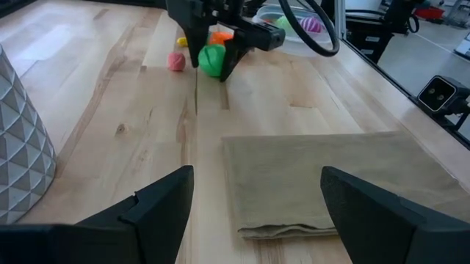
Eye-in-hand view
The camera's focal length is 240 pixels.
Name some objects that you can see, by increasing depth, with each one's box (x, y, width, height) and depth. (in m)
- white textured vase: [0, 45, 56, 179]; 0.168 m
- folded beige cloth: [223, 132, 247, 106]; 0.225 m
- black camera: [418, 76, 52, 40]; 0.348 m
- pink ball: [167, 52, 19, 19]; 0.360 m
- pink ball: [300, 17, 22, 16]; 0.524 m

